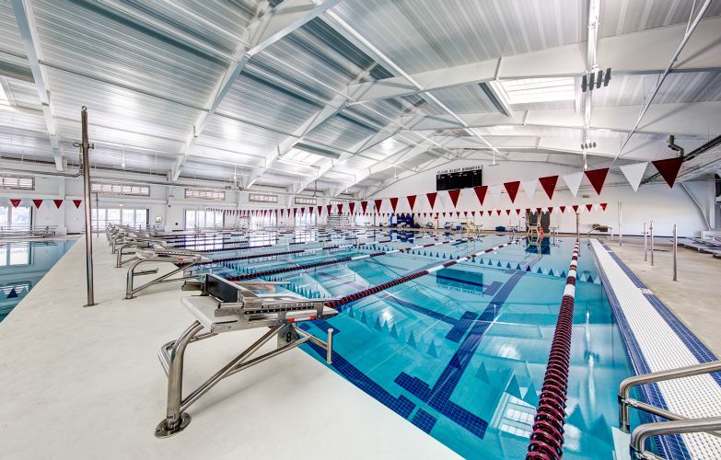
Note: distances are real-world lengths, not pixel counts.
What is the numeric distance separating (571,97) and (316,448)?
9303mm

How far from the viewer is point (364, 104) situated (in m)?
8.92

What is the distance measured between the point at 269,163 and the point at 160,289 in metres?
10.8

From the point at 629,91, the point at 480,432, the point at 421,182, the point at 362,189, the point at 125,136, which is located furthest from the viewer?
the point at 362,189

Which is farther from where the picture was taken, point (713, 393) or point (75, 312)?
point (75, 312)

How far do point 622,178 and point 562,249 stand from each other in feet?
31.0

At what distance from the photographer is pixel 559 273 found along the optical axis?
522 cm

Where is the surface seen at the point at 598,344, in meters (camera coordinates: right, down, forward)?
(2.24, 1.08, 2.39)

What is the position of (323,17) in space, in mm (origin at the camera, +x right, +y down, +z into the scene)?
(-638, -3679, 4418)

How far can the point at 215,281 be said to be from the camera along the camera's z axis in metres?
1.60

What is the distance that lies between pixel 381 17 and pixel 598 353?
5.81m

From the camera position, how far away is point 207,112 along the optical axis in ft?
27.1

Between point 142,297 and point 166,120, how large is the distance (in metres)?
8.89

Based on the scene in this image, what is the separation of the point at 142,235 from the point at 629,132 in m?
14.0

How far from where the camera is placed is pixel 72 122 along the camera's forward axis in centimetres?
879

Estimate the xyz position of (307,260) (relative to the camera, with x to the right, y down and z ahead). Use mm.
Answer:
(-1363, 787, 6504)

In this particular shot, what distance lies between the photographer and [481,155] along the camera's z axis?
60.6 feet

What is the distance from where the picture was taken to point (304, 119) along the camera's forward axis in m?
9.61

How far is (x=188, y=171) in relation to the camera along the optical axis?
1573cm

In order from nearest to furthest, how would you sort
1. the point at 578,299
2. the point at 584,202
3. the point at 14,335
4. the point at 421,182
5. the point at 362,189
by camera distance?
the point at 14,335
the point at 578,299
the point at 584,202
the point at 421,182
the point at 362,189

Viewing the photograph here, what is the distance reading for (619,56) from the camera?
452 cm

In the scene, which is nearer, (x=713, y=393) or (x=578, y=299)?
(x=713, y=393)

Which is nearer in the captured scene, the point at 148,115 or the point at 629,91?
the point at 629,91
